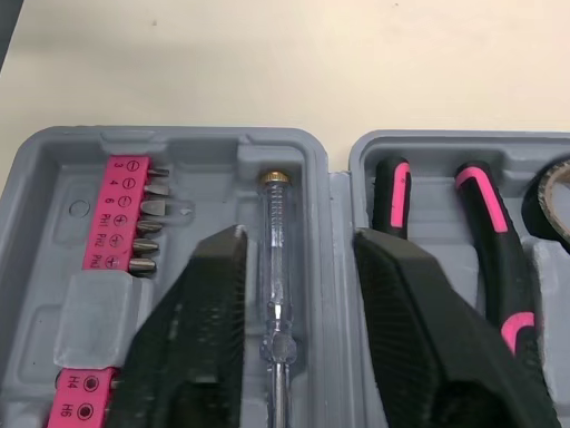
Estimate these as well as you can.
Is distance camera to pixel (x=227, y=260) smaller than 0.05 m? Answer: No
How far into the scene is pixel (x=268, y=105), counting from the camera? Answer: 0.194 m
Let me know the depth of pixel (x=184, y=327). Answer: 0.064 m
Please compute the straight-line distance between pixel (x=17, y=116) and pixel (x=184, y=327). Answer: 0.181 m
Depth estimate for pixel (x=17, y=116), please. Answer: 0.194 m
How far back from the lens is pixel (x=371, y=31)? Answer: 0.217 m
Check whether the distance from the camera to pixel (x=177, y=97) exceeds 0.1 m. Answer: Yes
